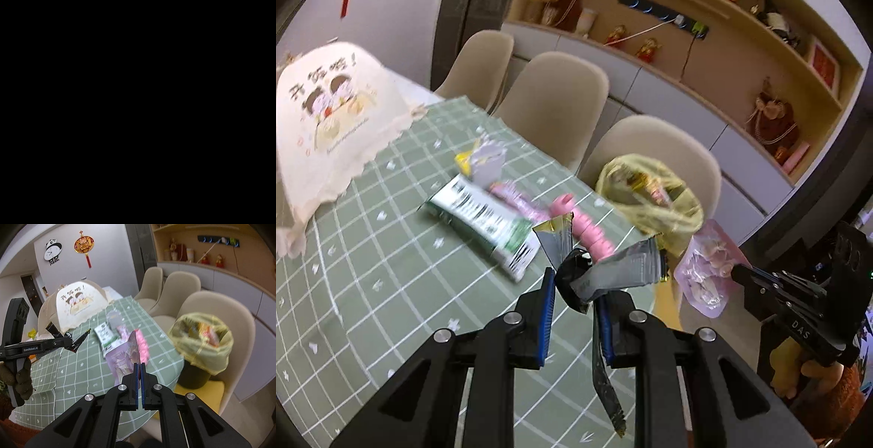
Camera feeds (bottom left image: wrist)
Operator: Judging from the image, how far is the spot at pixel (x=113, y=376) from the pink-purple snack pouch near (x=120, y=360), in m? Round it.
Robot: 0.15
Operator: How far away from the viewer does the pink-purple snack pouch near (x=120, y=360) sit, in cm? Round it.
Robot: 16
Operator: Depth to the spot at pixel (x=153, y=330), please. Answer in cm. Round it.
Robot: 40
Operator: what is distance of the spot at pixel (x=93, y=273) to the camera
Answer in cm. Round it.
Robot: 159
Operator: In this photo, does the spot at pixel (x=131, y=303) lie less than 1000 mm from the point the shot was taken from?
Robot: yes
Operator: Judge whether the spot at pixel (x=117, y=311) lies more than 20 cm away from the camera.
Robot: yes
